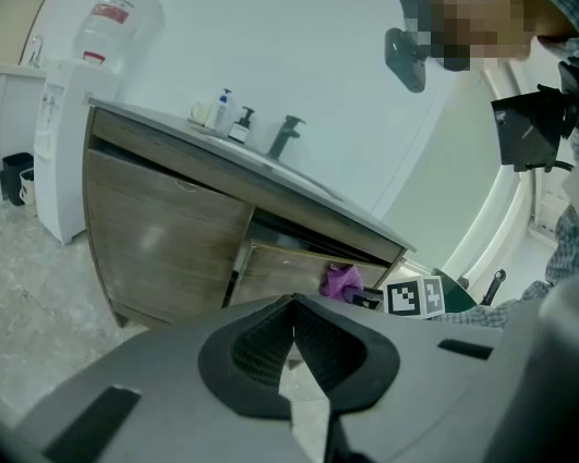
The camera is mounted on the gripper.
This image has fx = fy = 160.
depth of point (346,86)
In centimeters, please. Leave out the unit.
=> 54.5
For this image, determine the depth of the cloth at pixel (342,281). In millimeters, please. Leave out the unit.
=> 360
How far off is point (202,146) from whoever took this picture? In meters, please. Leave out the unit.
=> 0.214
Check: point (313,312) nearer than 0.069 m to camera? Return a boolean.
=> False
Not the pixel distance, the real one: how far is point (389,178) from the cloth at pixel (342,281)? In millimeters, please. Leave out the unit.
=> 713
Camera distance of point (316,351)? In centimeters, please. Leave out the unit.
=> 8.9
